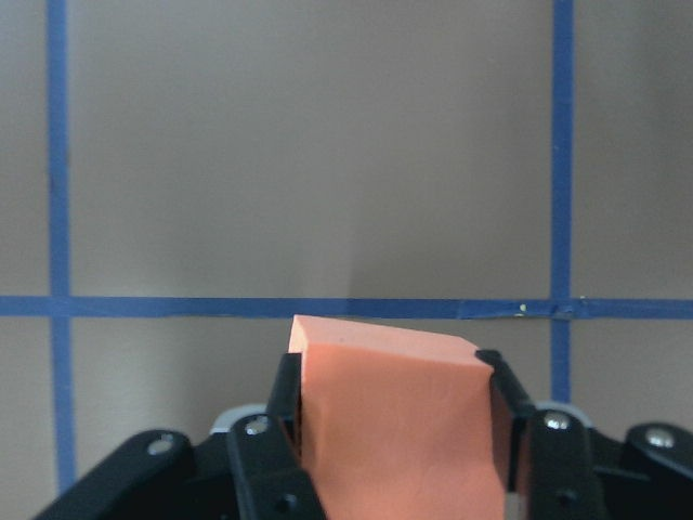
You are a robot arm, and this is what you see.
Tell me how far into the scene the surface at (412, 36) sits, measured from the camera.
25.3 centimeters.
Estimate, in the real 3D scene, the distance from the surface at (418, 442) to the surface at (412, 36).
20.1 centimeters.
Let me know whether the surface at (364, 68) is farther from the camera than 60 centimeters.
No.
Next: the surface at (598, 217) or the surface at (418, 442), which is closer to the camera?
The surface at (418, 442).
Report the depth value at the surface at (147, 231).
25.2 centimeters.
